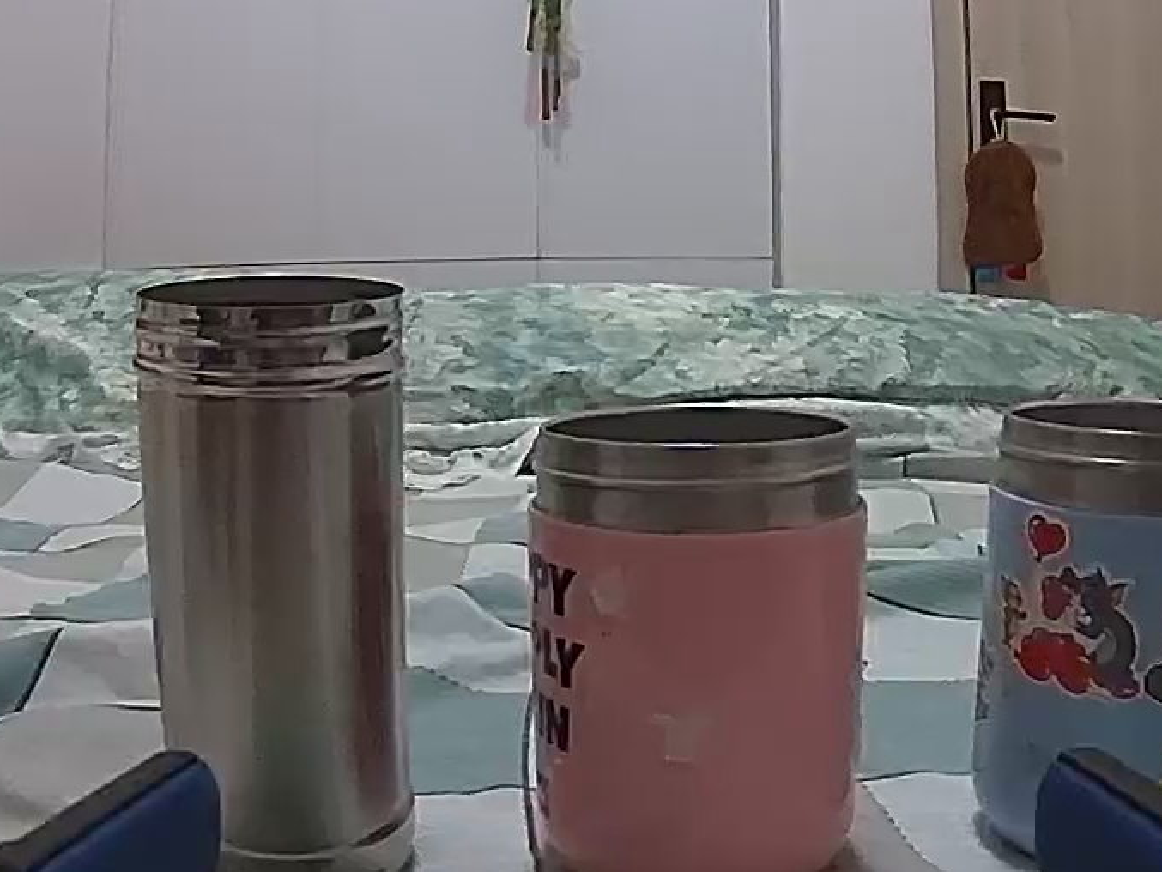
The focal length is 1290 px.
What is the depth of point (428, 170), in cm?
239.1
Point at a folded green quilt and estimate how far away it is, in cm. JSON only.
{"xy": [809, 328], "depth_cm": 121.2}
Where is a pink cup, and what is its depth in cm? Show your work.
Position in the image: (697, 654)
Edges: (531, 659), (862, 659)
Size in pixels = 862 − 531 = 331 px
Actual size ≈ 7.9 cm
Distance from the camera = focal length × actual size / size in pixels = 1290 × 7.9 / 331 = 30.8 cm
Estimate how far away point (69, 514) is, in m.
0.88
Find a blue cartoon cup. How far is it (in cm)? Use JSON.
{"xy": [1133, 613], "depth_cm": 28.7}
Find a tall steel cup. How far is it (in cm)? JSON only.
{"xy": [273, 589], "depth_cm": 28.1}
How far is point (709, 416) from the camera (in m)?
0.34
